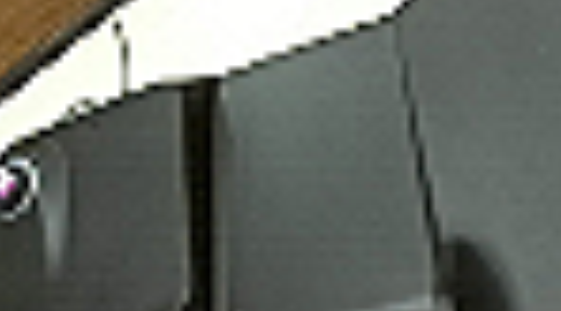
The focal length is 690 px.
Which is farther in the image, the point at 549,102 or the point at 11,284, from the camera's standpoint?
the point at 11,284

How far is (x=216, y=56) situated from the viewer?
2.799 feet

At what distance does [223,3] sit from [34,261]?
1.347ft

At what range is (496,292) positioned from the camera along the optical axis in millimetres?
403

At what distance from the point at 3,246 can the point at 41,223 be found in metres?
0.041

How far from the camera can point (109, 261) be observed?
0.551 metres

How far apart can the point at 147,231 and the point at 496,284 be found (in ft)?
0.884

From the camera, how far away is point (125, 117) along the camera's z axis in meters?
0.585

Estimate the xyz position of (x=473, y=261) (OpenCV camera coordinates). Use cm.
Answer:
(11.9, 6.6, 41.4)

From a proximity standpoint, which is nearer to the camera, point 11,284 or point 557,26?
point 557,26

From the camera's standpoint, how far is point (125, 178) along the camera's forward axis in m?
0.567

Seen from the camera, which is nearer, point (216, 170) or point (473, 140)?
point (473, 140)

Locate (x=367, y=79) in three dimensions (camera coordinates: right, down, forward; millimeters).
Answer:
(68, -59, 526)

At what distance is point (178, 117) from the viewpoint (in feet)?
1.832

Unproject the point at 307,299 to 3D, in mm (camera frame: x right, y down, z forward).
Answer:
(20, 104, 501)

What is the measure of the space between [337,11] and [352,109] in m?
0.283

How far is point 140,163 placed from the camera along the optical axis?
564mm

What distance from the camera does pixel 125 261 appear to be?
21.45 inches

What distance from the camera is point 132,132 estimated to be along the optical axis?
576 mm

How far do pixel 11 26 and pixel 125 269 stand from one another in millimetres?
670

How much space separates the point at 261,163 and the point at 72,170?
16.2 cm
